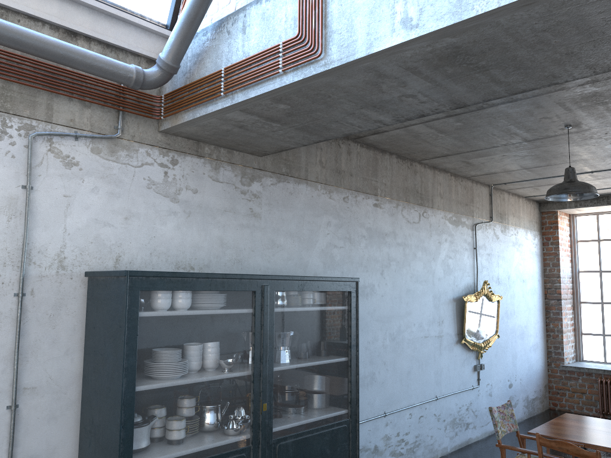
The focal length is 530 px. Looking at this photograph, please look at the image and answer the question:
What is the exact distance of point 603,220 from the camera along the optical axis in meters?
10.2

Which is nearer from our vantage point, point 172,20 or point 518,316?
point 172,20

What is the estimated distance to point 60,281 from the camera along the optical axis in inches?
141

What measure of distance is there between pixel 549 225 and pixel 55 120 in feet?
30.0

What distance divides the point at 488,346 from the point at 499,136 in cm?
360

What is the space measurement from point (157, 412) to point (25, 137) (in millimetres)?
2002

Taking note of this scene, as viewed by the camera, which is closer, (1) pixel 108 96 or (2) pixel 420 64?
(2) pixel 420 64

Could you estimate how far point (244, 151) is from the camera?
480 cm

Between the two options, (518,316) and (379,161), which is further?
(518,316)

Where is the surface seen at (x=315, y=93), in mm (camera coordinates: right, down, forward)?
(63, -860, 3366)

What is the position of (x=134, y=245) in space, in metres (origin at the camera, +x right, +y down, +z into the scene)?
(-1.29, 0.13, 4.00)

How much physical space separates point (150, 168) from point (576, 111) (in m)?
3.95

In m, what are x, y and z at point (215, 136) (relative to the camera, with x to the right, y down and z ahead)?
(-0.74, -0.76, 4.35)

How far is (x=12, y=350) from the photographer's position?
3.35 metres

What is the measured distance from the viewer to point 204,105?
3797 millimetres

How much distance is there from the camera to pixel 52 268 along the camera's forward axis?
3.55 meters

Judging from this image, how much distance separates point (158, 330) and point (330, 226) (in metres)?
2.61

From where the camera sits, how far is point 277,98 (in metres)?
3.45

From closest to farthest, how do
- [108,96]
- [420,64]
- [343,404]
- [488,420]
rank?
[420,64], [108,96], [343,404], [488,420]

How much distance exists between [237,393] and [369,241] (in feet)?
9.16

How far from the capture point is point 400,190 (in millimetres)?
6715

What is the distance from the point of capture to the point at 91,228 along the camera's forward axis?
3.77 metres

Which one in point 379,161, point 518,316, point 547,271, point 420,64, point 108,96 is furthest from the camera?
point 547,271
